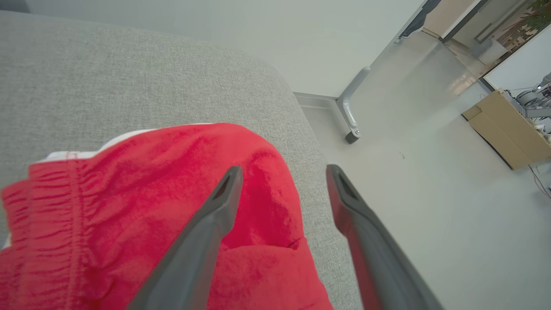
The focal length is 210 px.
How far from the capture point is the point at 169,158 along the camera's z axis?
0.131 meters

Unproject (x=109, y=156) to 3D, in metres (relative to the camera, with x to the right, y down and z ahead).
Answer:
(-0.090, 0.001, 0.113)

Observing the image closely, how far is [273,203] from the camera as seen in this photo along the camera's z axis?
0.491ft

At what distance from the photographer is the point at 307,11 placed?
1.915ft

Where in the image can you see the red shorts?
(129, 194)

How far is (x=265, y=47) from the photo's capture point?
63.4cm

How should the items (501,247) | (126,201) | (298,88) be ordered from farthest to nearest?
1. (501,247)
2. (298,88)
3. (126,201)

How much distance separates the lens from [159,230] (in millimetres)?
110

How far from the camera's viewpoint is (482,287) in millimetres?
808

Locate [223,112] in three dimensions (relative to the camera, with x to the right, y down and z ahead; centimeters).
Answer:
(-5.7, -4.7, 23.4)

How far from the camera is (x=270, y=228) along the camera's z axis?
5.70 inches

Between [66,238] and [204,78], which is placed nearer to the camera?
[66,238]

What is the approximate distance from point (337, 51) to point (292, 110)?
0.564m

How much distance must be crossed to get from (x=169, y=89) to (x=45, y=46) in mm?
120

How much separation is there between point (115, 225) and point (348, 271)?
0.189 metres

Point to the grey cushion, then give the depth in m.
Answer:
[86, 78], 0.186 m

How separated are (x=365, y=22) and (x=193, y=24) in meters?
0.529

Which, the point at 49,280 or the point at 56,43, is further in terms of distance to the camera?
the point at 56,43

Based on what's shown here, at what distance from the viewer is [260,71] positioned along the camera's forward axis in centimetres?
33.1
